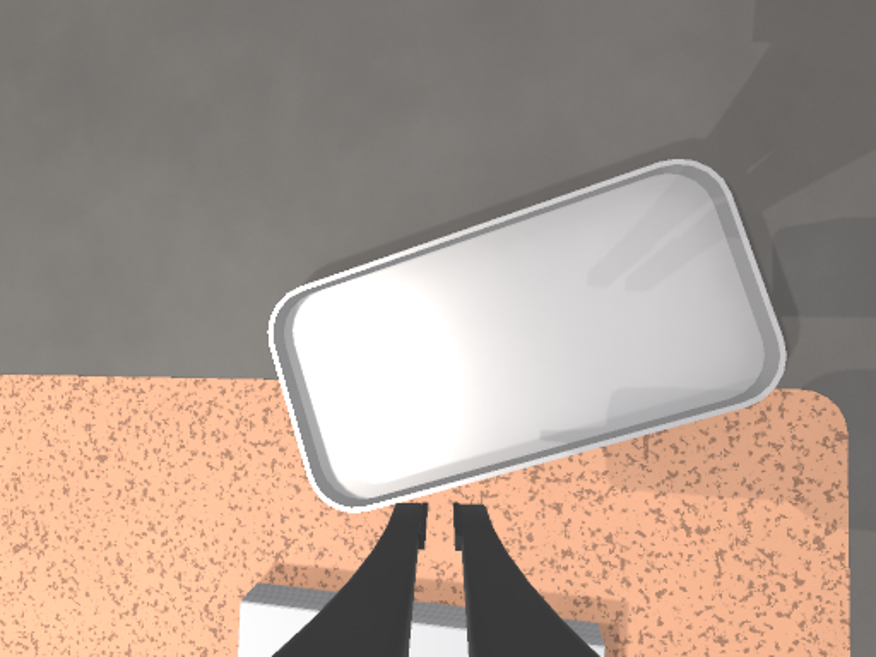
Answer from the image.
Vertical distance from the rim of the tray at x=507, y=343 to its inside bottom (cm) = 1.0
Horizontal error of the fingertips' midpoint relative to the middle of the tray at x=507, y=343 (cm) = 4.6
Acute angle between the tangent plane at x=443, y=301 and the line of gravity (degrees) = 90
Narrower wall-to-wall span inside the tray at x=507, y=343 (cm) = 9.3
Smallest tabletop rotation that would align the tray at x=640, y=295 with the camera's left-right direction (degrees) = 18
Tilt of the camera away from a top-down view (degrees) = 8
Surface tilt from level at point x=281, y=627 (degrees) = 0
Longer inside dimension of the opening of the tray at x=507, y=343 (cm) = 18.7
